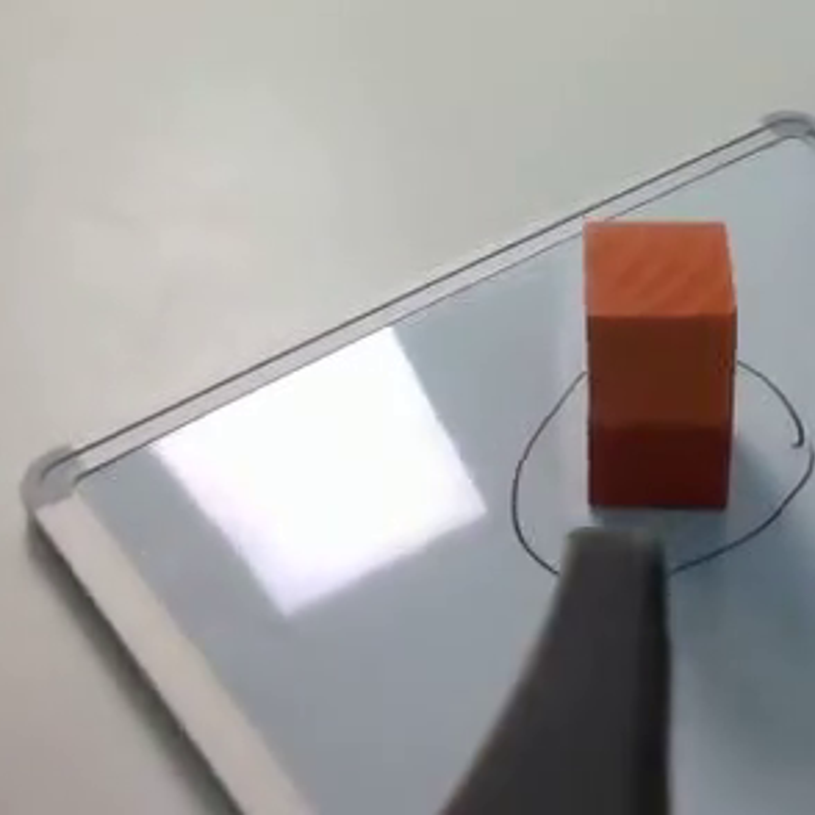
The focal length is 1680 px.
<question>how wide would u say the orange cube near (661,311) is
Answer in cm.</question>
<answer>4.9 cm</answer>
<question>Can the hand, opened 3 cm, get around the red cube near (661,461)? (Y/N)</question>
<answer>N</answer>
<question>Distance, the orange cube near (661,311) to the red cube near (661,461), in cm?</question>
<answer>7.3 cm</answer>
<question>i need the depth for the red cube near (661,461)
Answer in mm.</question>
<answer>583 mm</answer>
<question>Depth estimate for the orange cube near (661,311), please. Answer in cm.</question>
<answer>53.5 cm</answer>
